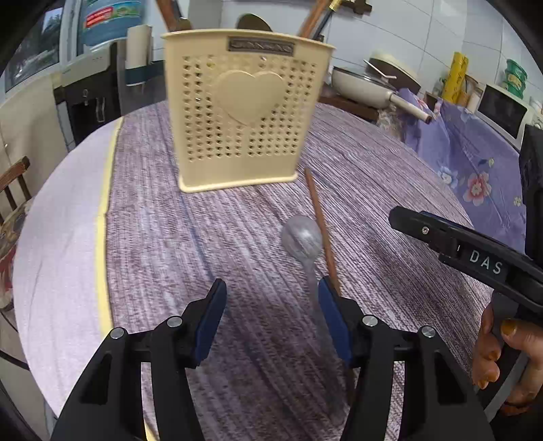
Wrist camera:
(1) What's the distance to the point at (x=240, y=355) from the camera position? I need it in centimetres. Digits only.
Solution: 10.9
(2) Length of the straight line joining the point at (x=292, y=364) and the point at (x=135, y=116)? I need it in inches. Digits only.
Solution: 20.2
